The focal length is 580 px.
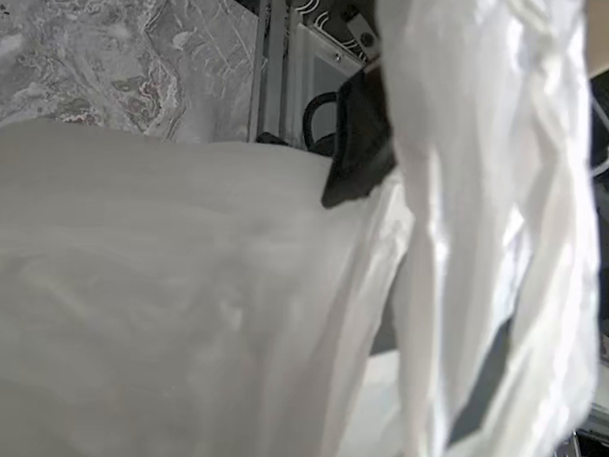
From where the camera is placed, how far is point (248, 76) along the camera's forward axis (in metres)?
0.632

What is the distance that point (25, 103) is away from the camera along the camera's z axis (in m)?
0.437

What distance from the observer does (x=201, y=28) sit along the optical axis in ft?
1.975

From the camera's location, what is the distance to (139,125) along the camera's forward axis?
508 millimetres

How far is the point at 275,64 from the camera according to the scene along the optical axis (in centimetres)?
67.1
